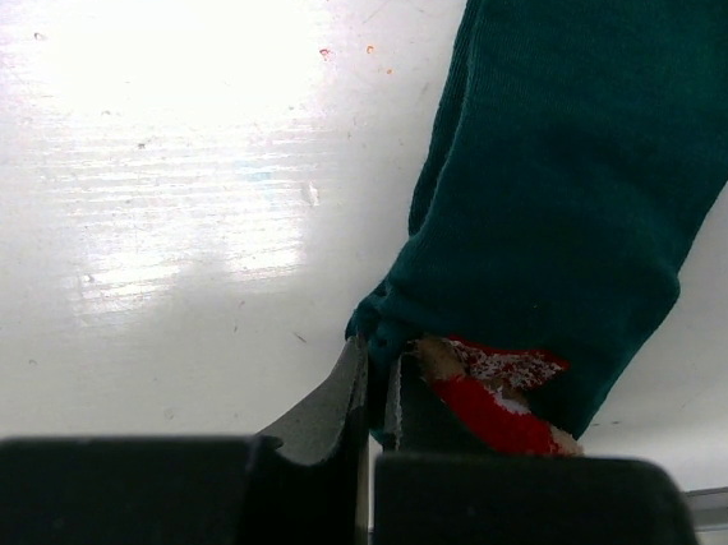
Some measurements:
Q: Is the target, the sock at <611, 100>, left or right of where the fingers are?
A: right
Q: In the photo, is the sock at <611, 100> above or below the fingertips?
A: above
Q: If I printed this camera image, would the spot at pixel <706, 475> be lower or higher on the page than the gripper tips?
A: lower
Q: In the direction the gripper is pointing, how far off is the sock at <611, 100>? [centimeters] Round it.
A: 4 centimetres
